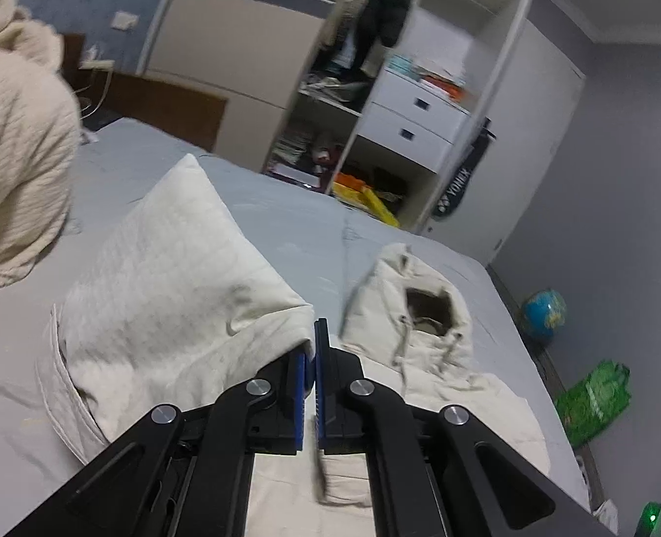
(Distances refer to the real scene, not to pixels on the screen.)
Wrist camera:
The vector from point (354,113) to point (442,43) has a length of ninety centimetres.
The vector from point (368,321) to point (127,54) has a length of one hundred seventy-three centimetres.
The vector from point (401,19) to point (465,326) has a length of one hundred forty-four centimetres.
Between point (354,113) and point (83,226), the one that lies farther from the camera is point (354,113).
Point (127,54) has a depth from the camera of one hundred one centimetres.
